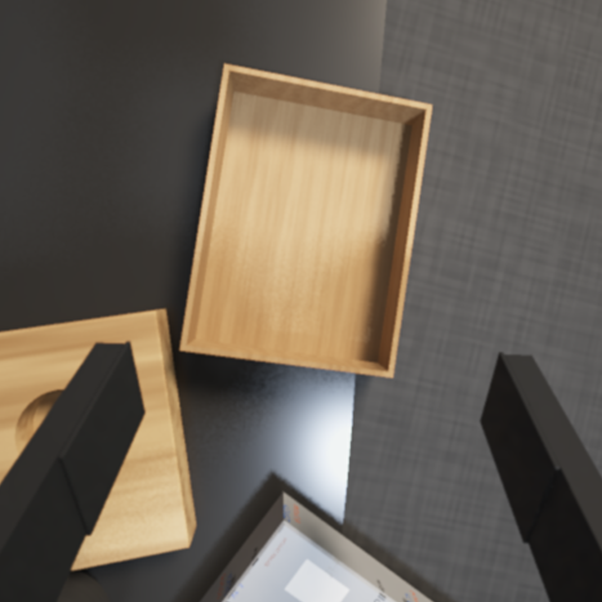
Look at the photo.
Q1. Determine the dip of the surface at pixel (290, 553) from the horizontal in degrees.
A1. ~0°

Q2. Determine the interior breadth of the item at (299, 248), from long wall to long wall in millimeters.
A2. ~65mm

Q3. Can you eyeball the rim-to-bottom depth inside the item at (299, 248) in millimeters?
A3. ~17mm

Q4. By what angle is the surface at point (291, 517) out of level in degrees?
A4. ~89°

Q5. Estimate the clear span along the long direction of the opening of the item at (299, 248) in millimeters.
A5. ~88mm

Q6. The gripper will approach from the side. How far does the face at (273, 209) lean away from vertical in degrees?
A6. ~90°

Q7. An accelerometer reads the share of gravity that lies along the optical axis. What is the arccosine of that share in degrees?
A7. ~4°

